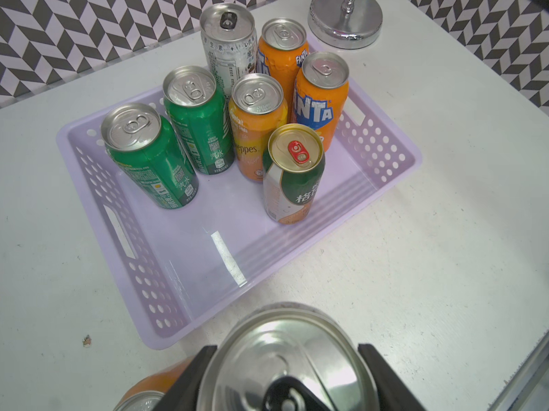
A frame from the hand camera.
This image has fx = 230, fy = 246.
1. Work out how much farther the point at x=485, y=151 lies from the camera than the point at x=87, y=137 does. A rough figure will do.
About 11 centimeters.
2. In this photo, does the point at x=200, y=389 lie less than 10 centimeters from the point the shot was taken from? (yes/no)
yes
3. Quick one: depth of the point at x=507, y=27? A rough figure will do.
Approximately 48 centimeters.
